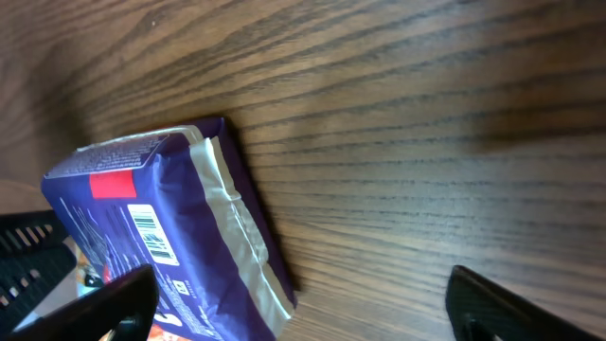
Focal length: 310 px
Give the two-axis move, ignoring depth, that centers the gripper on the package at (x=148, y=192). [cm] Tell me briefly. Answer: It needs 6.8 cm left and 0.5 cm up.
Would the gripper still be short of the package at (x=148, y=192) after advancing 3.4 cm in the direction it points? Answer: Yes.
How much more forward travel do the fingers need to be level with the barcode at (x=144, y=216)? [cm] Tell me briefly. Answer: 4.9 cm from the fingertips.
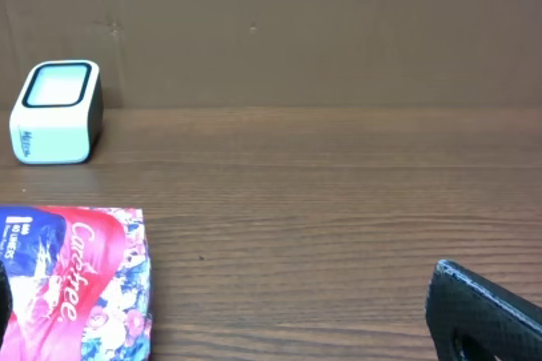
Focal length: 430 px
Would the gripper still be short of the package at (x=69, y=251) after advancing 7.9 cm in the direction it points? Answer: Yes.
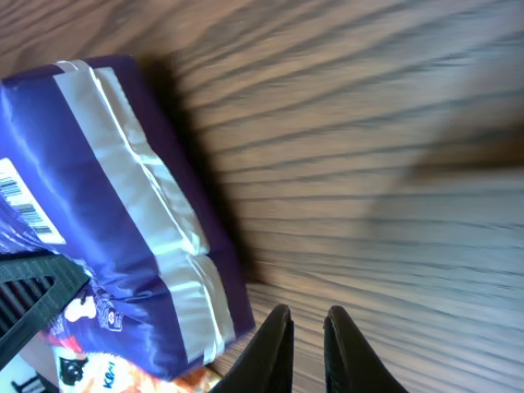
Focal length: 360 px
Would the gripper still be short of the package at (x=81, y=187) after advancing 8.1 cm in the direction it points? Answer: No.
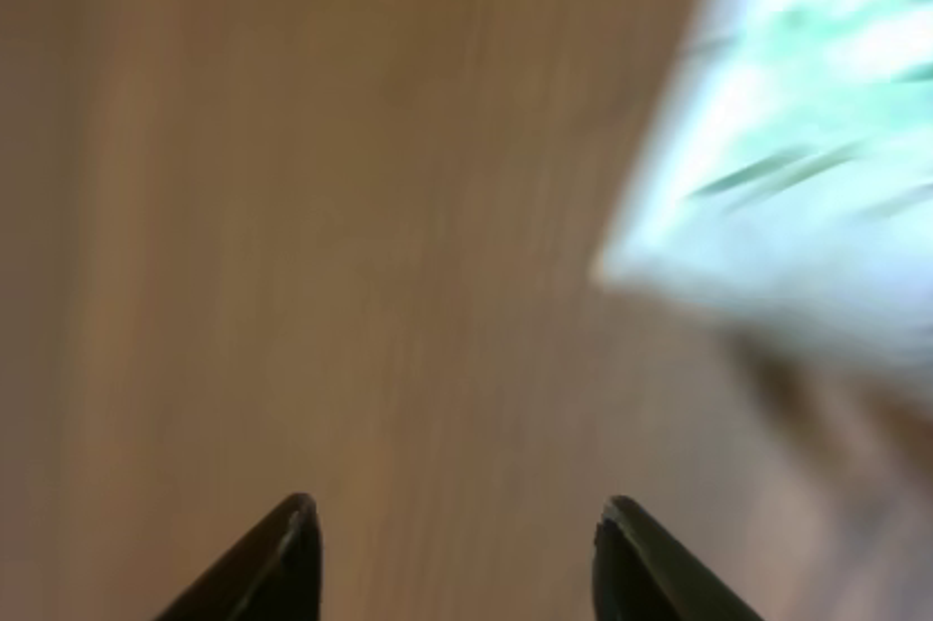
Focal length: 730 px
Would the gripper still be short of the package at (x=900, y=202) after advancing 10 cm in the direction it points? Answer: No.
